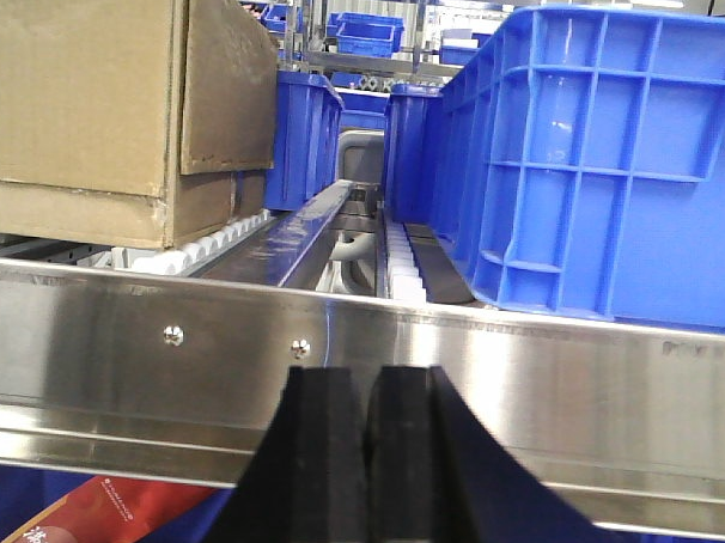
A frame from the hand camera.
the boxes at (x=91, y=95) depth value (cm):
41
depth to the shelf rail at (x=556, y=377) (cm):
27
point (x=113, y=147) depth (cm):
41
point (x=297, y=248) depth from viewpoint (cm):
43
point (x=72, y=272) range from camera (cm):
27
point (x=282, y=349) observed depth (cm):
27
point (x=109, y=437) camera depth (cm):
28
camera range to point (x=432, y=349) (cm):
27
